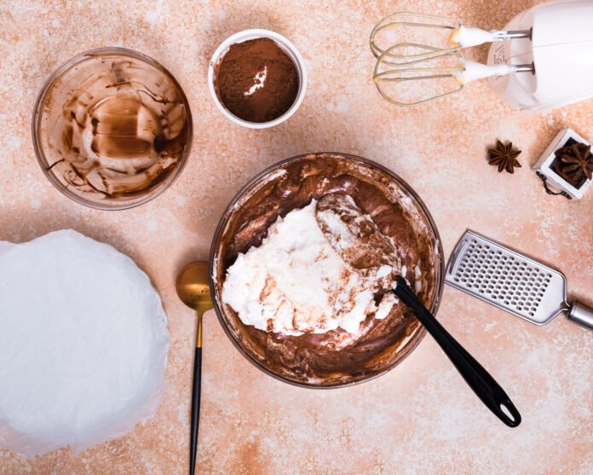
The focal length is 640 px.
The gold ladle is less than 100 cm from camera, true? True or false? True.
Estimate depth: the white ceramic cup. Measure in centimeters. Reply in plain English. It's roughly 56.5 cm from the lens.
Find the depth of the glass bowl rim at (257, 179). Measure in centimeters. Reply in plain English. 55.3 cm from the camera.
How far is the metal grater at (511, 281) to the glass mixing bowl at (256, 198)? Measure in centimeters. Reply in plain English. I get 25.6 cm.
